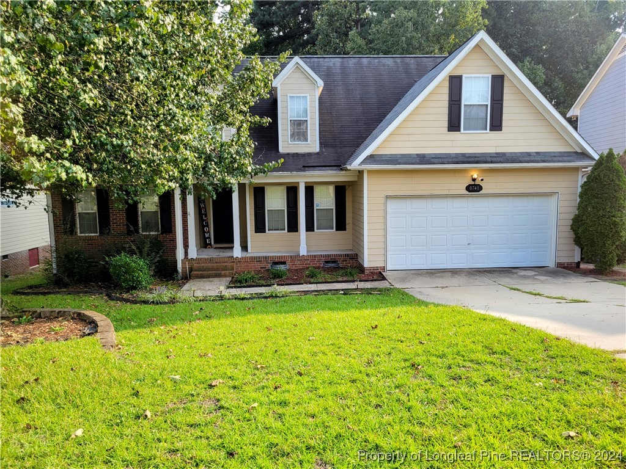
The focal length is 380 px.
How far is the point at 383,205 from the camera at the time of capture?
1086 cm

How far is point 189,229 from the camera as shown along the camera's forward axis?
39.2 feet

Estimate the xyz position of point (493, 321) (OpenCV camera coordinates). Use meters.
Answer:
(2.98, 1.44, 6.31)

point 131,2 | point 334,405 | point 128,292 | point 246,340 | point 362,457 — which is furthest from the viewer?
point 128,292

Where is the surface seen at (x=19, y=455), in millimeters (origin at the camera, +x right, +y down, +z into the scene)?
(-2457, 1852, 3205)

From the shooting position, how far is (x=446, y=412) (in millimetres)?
3721

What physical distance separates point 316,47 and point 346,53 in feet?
8.39

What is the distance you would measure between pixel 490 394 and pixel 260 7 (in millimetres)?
29401

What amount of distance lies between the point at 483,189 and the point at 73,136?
10.0 meters

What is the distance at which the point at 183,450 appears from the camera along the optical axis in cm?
328

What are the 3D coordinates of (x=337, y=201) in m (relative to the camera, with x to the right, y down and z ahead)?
(0.82, -1.13, 12.95)

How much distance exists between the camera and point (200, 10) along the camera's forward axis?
7594 millimetres

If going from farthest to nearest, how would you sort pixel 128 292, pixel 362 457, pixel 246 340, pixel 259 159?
pixel 259 159
pixel 128 292
pixel 246 340
pixel 362 457

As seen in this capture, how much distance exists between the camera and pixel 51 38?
402 centimetres

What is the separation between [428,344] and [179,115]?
17.4 feet

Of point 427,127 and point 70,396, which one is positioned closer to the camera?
point 70,396

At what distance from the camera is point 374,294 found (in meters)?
8.70

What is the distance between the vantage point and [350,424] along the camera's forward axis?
357 cm

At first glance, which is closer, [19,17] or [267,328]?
[19,17]

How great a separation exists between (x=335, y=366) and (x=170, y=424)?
1.98 metres

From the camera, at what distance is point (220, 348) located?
545 centimetres

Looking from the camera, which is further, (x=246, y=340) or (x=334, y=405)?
(x=246, y=340)

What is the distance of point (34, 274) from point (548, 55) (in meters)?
32.3
